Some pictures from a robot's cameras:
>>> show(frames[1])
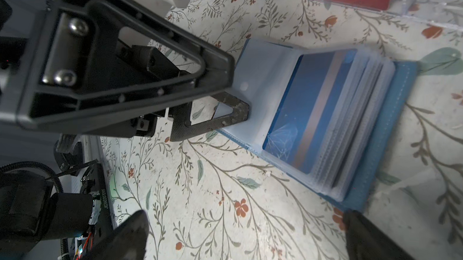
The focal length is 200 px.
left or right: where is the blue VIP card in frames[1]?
right

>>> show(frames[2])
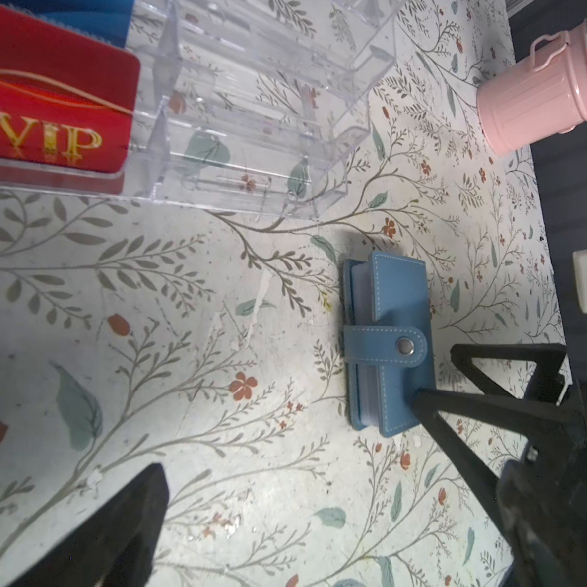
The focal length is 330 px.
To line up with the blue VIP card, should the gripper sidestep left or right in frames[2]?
left

